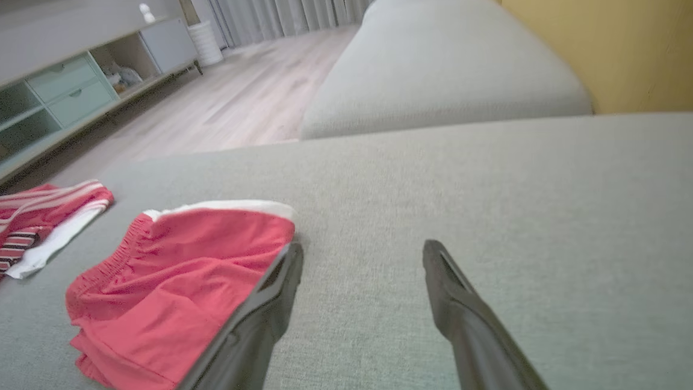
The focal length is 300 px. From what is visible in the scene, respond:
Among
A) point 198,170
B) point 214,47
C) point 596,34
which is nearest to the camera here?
point 198,170

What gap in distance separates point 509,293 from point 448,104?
0.43 m

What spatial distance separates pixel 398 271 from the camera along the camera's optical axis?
22.8cm

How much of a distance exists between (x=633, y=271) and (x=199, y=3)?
4.23 meters

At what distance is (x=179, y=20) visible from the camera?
2664 mm

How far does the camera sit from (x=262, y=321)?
0.253 ft

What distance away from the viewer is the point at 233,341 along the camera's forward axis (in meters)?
0.07

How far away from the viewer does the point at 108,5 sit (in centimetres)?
244.2

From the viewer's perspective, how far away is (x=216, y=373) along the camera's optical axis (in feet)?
0.20

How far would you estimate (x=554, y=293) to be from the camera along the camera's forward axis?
0.19m

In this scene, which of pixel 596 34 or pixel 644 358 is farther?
pixel 596 34

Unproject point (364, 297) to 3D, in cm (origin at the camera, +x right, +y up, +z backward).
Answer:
(1.4, -7.8, -21.9)

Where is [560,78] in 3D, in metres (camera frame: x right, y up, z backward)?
(0.393, 0.214, -0.544)

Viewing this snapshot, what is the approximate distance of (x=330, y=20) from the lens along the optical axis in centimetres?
342.3

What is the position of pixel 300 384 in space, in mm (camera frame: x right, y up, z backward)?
(-31, -126, -185)

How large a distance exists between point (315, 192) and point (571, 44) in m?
0.67

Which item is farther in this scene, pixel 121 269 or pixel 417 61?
pixel 417 61

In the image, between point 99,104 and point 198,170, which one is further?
point 99,104

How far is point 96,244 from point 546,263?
47.8 cm

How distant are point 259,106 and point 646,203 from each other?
6.204 feet

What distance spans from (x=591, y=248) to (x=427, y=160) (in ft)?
0.59

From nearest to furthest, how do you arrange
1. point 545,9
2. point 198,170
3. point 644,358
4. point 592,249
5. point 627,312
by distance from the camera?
point 644,358 < point 627,312 < point 592,249 < point 198,170 < point 545,9

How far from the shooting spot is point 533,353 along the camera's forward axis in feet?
0.54
